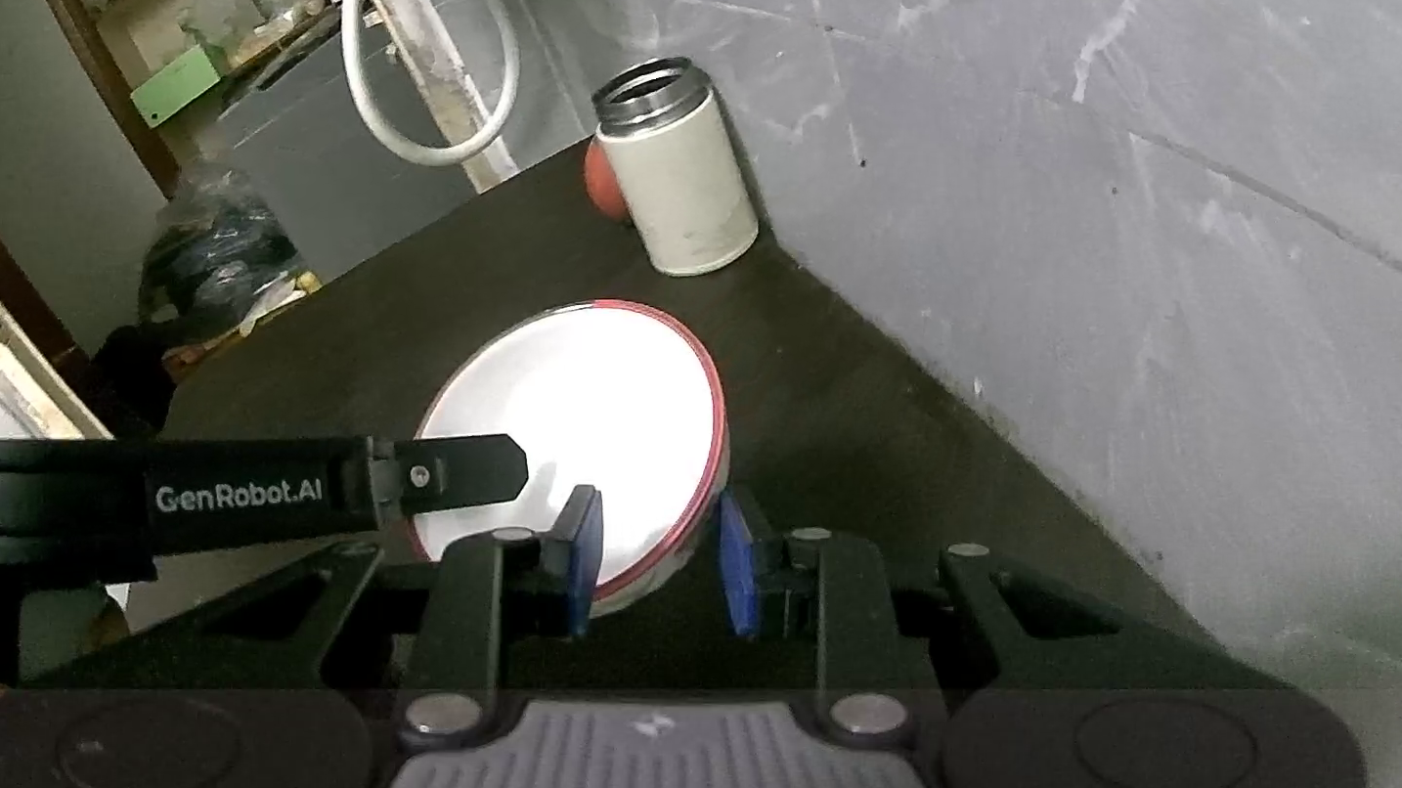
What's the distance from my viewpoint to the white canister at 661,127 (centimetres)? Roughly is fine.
35 centimetres.
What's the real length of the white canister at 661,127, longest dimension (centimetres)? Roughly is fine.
My estimate is 12 centimetres.
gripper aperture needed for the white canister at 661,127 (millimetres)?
Maybe 63 millimetres.
